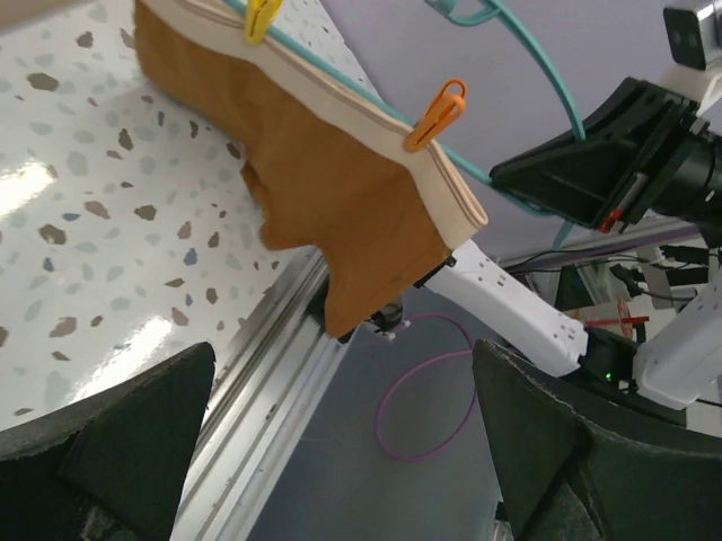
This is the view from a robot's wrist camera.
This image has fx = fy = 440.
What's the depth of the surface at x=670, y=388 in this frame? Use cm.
From the lens, the surface at x=670, y=388 is about 46.0 cm away.
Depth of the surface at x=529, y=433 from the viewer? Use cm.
Along the camera's viewing axis, the surface at x=529, y=433 is 9.9 cm out.
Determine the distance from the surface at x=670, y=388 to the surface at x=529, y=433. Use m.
As the crow flies, the surface at x=670, y=388 to the surface at x=529, y=433 is 0.466 m.
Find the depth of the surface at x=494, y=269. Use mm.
The surface at x=494, y=269 has a depth from the camera of 501 mm.
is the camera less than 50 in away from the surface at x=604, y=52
Yes
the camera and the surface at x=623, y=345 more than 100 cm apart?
No
